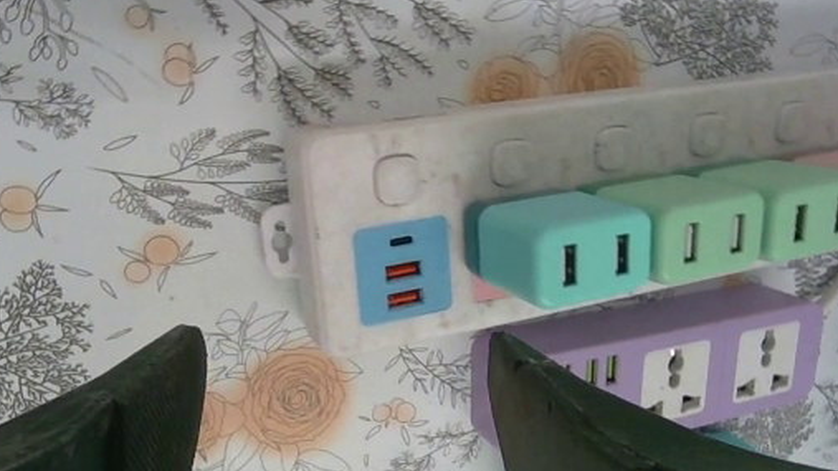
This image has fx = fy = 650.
> Find a teal plug. Give the pixel, then the depth in cm. If something is missing from the image, reply "missing".
(544, 245), 18.0 centimeters
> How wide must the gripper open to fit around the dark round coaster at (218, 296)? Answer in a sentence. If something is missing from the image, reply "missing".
missing
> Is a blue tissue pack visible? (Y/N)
N
